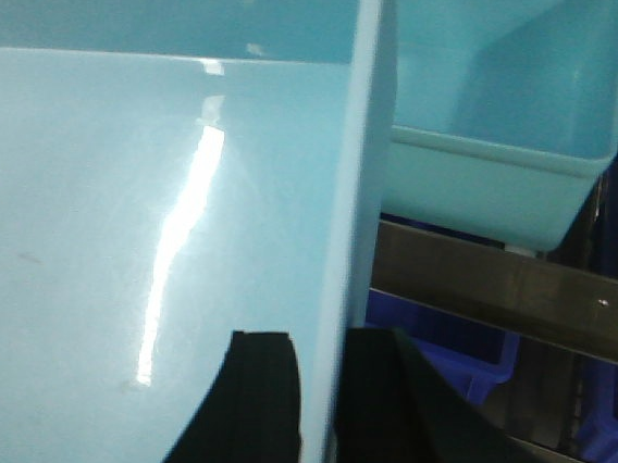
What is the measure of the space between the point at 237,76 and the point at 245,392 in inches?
6.28

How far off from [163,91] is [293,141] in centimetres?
6.0

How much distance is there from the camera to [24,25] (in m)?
0.226

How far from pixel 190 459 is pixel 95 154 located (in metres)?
0.174

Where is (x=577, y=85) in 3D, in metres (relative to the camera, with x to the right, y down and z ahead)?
(0.240, -0.132, 0.483)

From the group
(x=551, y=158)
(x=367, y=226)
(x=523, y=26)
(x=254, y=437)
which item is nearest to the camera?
(x=254, y=437)

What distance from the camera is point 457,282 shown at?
0.389m

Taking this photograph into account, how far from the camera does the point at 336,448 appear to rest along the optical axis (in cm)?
8.8

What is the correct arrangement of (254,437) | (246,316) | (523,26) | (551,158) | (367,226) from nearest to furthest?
(254,437) → (367,226) → (246,316) → (551,158) → (523,26)

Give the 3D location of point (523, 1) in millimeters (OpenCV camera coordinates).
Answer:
(194, -208, 485)

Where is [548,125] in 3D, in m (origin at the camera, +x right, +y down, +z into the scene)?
(0.214, -0.095, 0.482)

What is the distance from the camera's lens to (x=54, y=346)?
19.9 cm

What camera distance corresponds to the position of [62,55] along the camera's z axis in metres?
0.233

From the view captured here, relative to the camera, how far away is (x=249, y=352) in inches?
3.73

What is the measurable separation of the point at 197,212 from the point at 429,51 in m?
0.410

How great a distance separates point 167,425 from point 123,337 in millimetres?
35

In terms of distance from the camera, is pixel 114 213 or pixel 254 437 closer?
pixel 254 437

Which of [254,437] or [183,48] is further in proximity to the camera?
[183,48]

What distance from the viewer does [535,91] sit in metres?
0.502

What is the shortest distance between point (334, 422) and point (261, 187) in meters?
0.123

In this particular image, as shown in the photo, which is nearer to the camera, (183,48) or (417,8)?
(183,48)

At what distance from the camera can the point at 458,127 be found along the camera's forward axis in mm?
492

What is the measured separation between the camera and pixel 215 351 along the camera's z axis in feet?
0.597
